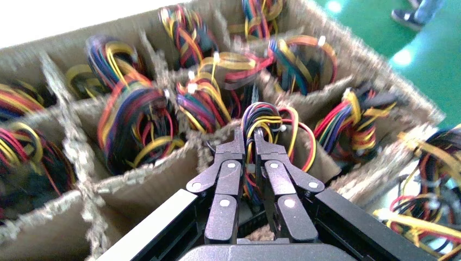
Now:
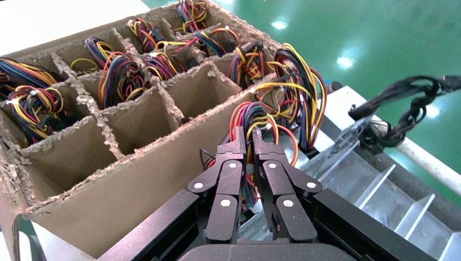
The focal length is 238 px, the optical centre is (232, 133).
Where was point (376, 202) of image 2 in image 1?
out of view
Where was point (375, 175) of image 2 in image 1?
out of view
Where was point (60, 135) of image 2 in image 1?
[18, 228]
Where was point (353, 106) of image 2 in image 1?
out of view
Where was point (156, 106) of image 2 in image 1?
[190, 171]
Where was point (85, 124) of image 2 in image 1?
[63, 212]
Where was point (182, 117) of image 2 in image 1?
hidden
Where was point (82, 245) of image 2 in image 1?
out of view
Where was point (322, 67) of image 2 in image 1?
hidden
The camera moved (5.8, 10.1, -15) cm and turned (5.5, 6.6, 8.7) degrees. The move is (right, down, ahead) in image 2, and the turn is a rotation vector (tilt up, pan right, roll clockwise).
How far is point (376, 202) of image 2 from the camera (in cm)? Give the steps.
Same point in image 1: out of view, so can't triangulate
Depth ≈ 42.7 cm
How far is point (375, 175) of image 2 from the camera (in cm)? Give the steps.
Same point in image 1: out of view, so can't triangulate
Depth ≈ 45.6 cm
